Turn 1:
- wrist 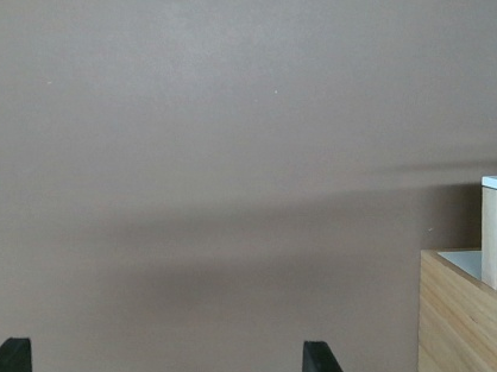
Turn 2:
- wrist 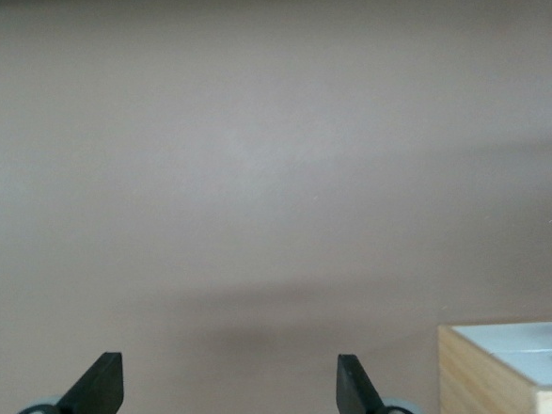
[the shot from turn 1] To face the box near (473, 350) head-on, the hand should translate 0.29m right and 0.14m down.
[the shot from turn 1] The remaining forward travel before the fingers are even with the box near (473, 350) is 0.29m.
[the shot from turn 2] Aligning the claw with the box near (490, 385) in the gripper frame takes 0.29m right and 0.15m down.
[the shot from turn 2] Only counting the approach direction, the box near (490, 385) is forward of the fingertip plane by 0.25m.
